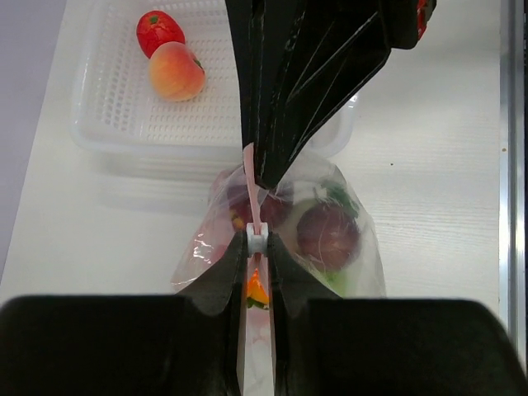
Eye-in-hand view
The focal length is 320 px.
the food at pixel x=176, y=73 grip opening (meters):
0.069
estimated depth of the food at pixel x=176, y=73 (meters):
0.418
